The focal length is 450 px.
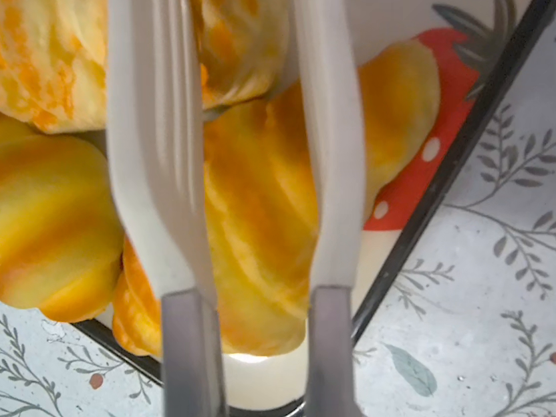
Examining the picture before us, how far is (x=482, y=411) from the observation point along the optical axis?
0.562 feet

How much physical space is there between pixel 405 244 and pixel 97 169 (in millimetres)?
123

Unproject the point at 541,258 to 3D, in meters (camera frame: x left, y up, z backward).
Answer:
(-0.092, -0.017, -0.157)

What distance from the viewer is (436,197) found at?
0.148 metres

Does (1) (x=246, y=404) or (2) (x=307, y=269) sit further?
(1) (x=246, y=404)

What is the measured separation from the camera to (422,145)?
0.499 feet

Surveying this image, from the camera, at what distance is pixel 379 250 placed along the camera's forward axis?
16.1 centimetres

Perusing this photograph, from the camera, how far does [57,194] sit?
0.540 ft

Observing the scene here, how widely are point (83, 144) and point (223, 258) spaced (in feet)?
0.282

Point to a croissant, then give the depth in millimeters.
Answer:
[259,232], 134 millimeters

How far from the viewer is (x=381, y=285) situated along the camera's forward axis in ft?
0.515

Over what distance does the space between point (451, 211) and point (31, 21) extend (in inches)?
5.91

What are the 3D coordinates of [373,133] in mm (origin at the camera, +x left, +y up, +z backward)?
(-28, 20, -138)

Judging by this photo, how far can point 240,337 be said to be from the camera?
0.139 meters

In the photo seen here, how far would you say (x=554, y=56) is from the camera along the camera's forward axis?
5.84 inches

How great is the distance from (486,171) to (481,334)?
57 mm

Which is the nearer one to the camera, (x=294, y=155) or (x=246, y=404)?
(x=294, y=155)

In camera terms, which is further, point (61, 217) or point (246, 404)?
point (246, 404)
